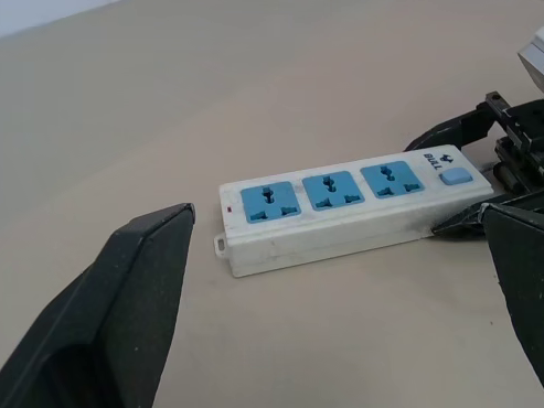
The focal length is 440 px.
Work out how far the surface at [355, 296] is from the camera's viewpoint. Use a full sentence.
The surface at [355, 296] has a depth from the camera of 26.0 cm.
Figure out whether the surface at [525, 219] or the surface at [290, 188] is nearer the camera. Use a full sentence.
Of the surface at [525, 219] and the surface at [290, 188], the one nearer the lens is the surface at [525, 219].
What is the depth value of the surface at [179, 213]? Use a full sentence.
The estimated depth of the surface at [179, 213] from the camera is 9.6 cm.
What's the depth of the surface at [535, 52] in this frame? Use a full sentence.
The z-distance from the camera to the surface at [535, 52] is 24.2 cm.
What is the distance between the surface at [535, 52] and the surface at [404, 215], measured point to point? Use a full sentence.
Between the surface at [535, 52] and the surface at [404, 215], the distance is 12.3 cm.
